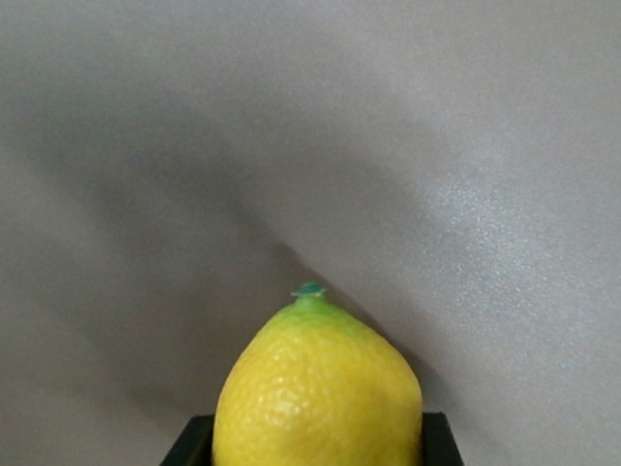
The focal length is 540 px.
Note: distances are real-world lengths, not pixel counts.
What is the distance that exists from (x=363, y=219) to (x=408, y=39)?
57 mm

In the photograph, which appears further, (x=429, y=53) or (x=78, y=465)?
(x=78, y=465)

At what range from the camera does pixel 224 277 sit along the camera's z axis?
6.90 inches

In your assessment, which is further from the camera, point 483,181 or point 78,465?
point 78,465

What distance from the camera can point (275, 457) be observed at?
12.5 cm

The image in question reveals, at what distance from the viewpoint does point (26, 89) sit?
17.4 centimetres

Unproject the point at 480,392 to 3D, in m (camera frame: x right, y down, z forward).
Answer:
(0.056, 0.052, 0.172)

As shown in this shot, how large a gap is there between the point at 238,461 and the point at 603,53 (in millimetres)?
156

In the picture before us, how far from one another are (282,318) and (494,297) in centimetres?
6.9

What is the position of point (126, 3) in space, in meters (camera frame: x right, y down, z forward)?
(-0.056, -0.070, 0.169)

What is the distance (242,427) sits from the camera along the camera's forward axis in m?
0.13

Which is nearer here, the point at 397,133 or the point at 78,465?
the point at 397,133

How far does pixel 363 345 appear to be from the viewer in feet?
0.46

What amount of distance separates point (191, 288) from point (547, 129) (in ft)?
0.41

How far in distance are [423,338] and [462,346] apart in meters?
0.01

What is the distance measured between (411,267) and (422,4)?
0.08 m

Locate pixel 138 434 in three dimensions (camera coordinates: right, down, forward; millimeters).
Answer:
(-57, 68, 184)

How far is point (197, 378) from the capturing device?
0.18 meters

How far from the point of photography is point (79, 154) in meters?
0.17

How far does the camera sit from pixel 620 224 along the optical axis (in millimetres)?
162

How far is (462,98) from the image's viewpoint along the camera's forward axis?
16.2 centimetres
